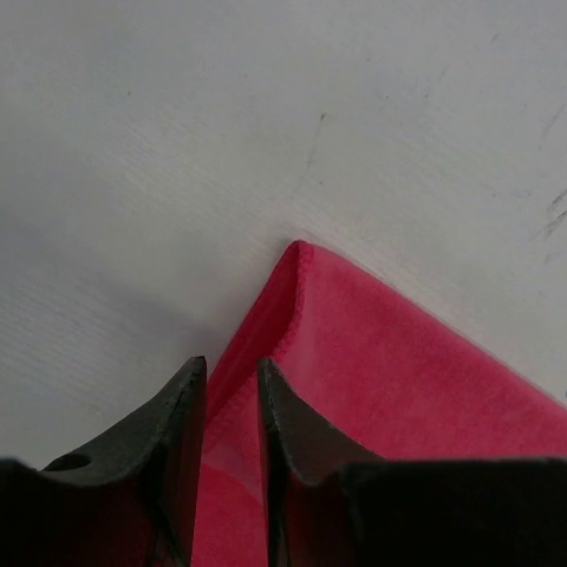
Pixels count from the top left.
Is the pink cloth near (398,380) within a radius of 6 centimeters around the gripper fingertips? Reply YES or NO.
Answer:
NO
